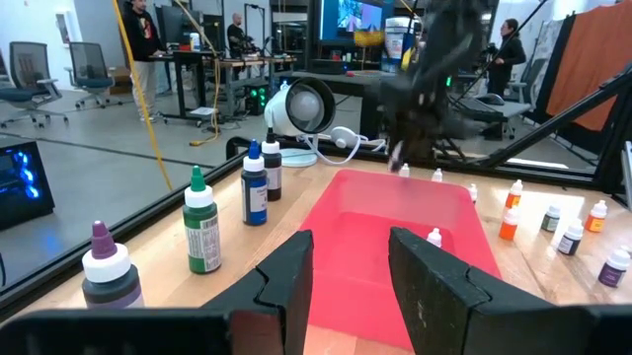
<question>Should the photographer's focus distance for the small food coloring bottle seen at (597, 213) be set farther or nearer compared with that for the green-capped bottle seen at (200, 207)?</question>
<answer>farther</answer>
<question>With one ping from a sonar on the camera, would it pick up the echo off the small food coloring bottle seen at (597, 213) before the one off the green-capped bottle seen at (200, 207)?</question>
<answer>no</answer>
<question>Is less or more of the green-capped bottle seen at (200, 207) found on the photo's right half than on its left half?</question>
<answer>less</answer>
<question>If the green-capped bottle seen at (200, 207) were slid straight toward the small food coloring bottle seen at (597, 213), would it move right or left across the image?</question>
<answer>right</answer>
